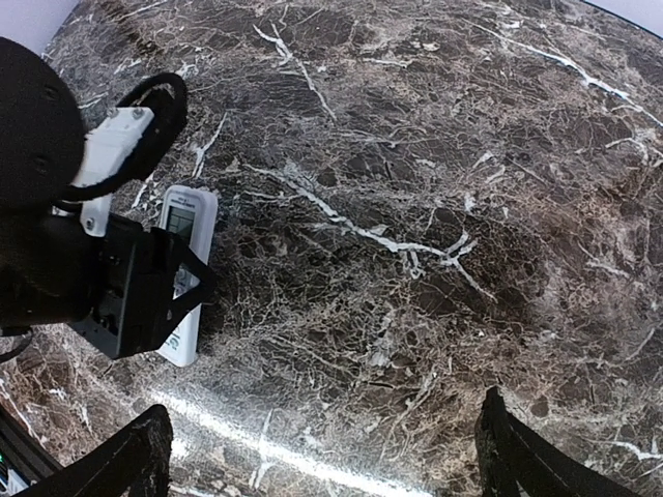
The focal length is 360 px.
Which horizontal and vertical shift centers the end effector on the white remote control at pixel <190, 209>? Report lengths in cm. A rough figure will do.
The end effector points straight at the white remote control at pixel <190, 209> after shifting 9 cm left and 1 cm up.

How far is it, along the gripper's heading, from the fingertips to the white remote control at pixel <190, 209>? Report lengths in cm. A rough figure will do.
The forward offset of the white remote control at pixel <190, 209> from the gripper's fingertips along the gripper's axis is 16 cm.

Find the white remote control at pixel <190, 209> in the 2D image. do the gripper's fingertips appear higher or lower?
In the 2D image, the gripper's fingertips appear lower than the white remote control at pixel <190, 209>.

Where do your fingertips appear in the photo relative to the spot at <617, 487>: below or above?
The fingertips appear above the spot at <617, 487> in the photo.

